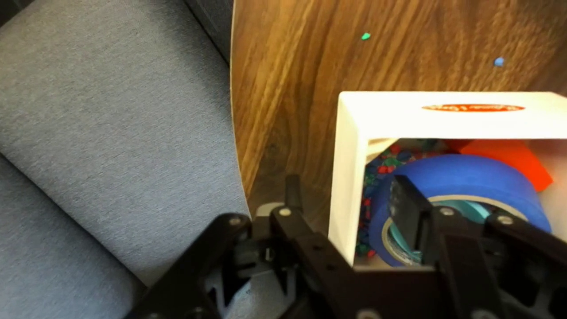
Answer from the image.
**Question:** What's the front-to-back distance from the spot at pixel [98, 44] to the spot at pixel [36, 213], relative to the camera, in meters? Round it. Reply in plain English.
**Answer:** 0.14 m behind.

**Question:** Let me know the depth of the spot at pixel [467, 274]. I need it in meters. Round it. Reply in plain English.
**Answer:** Estimated at 0.08 m.

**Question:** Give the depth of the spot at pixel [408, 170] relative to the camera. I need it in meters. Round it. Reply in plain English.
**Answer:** Approximately 0.19 m.

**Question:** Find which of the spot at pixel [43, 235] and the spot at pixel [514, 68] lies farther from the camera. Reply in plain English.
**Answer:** That's the spot at pixel [43, 235].

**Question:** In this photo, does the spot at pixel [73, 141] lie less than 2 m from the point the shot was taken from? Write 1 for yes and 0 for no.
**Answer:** 1

